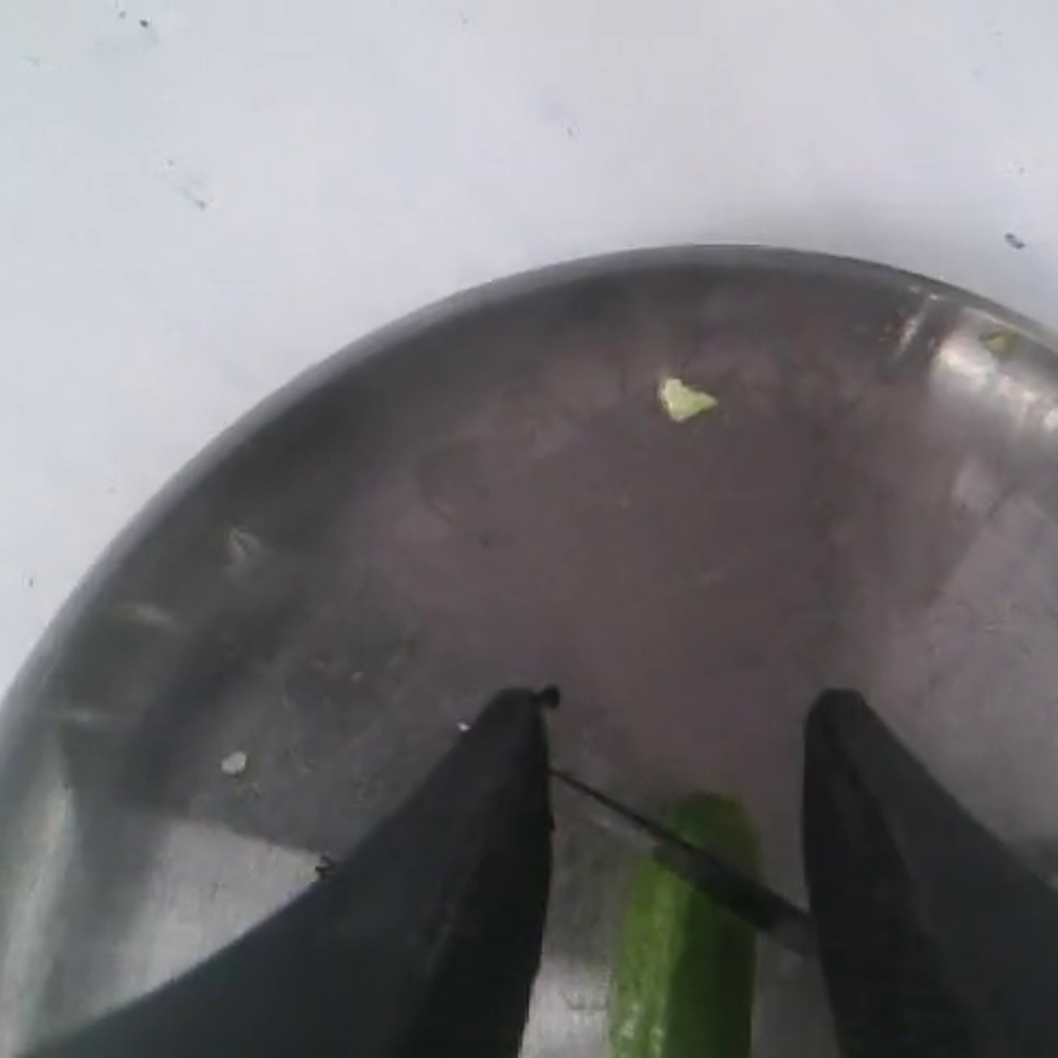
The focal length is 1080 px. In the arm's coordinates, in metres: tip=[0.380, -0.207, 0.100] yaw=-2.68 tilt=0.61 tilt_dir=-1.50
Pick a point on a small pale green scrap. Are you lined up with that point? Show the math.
Small pale green scrap: pixel (684, 402)
Spot straight below the gripper: (560, 741)
Gap right in the picture: about 0.022 m
Gap up in the picture: about 0.064 m
Picture right, in the arm's axes = (cos(yaw), sin(yaw)) = (cos(-2.68), sin(-2.68)) = (-0.895, -0.445)
Picture up, in the arm's axes = (-sin(yaw), cos(yaw)) = (0.445, -0.895)
Move = gap right * picture right + gap up * picture up = 0.022 * (-0.895, -0.445) + 0.064 * (0.445, -0.895) = (0.009, -0.067) m
New position = tip + move = (0.380, -0.207) + (0.009, -0.067) = (0.389, -0.274) m
Length of the move = sqrt(0.009^2 + (-0.067)^2) = 0.068 m
Lined up (within 0.02 m)? 0.068 >= 0.02, so no
